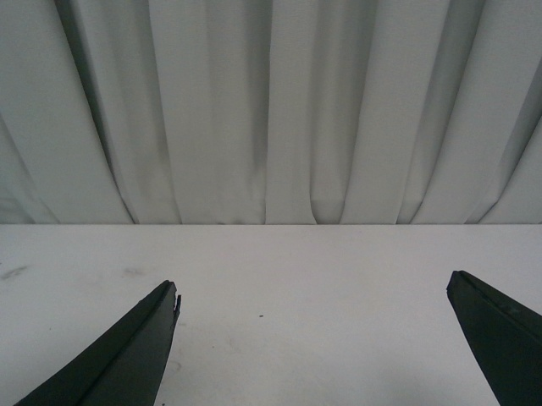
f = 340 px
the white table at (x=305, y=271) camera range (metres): 0.49
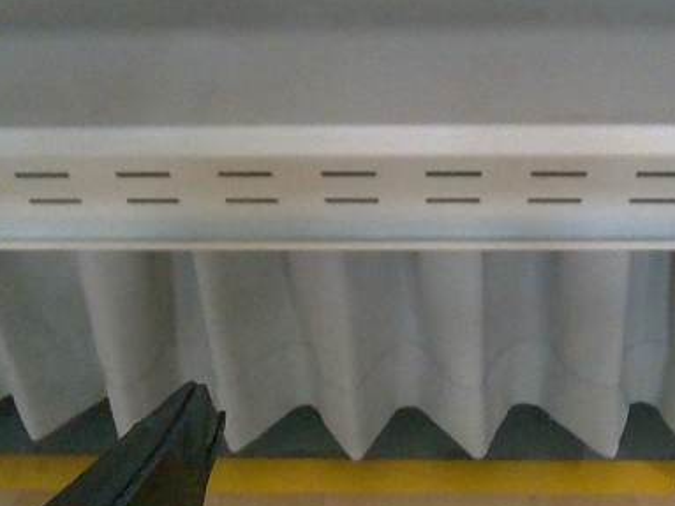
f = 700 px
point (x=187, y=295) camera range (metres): 0.79
